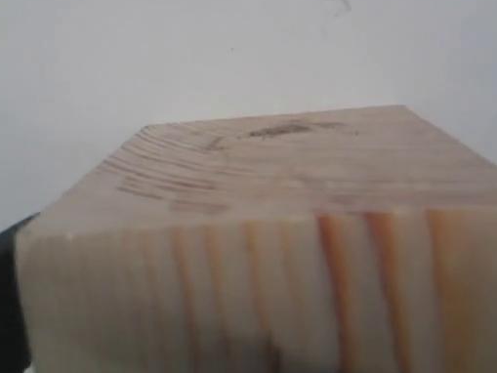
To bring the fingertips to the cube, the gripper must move 0.3 cm right, 3.1 cm up and 4.0 cm back.
